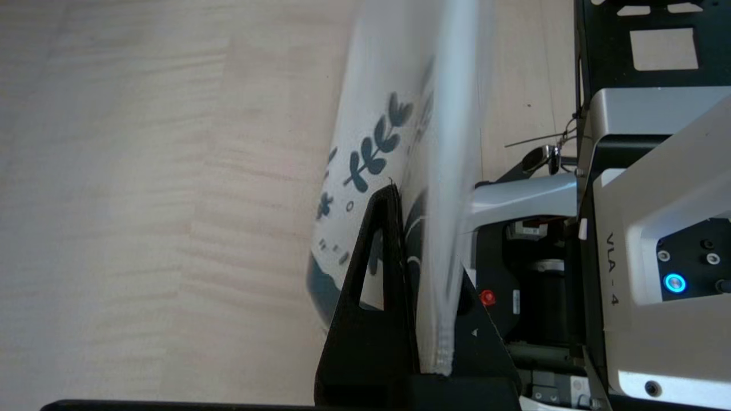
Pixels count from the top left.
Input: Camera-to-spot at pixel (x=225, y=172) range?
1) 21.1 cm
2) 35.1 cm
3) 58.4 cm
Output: 1
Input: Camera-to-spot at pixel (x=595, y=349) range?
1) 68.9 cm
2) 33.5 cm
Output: 2
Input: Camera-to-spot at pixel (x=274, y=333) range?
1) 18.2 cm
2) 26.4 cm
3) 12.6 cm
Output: 1
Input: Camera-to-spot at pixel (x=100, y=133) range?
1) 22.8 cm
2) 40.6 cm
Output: 1
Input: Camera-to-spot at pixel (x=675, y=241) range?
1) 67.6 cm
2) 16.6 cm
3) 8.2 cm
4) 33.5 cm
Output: 4
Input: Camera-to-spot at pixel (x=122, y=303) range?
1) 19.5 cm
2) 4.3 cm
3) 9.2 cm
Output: 1
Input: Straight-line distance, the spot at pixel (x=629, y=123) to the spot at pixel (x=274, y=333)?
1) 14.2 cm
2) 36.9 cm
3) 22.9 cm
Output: 2
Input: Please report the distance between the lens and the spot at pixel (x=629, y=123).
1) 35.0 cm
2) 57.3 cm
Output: 1
